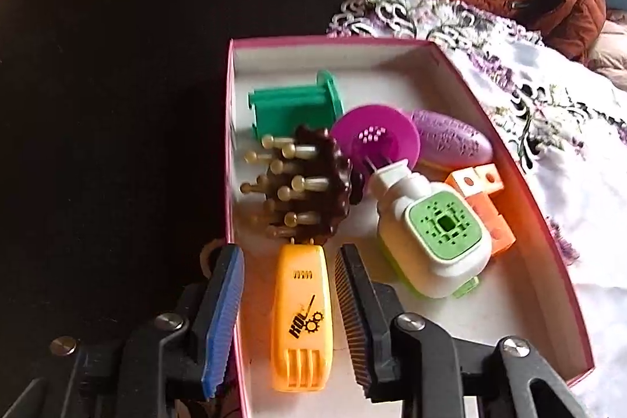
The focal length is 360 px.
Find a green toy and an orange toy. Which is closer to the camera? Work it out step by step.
Green toy: at (294, 104), depth ~ 22.8 cm
Orange toy: at (301, 326), depth ~ 14.2 cm
Compare the depths: 14.2 < 22.8
Closer to the camera: orange toy
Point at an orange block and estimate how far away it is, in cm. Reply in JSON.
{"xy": [483, 200], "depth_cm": 19.8}
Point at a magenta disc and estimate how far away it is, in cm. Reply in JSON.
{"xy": [376, 136], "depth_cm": 21.2}
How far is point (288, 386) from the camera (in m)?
0.134
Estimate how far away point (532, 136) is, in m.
0.286
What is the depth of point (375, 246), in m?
0.200
